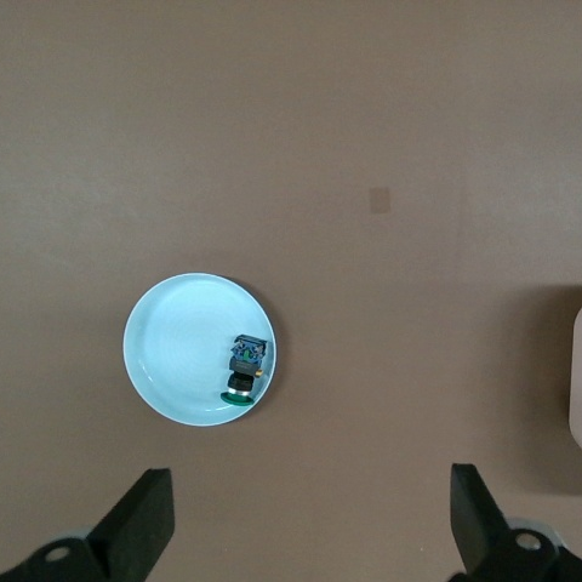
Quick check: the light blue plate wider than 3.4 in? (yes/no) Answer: Yes
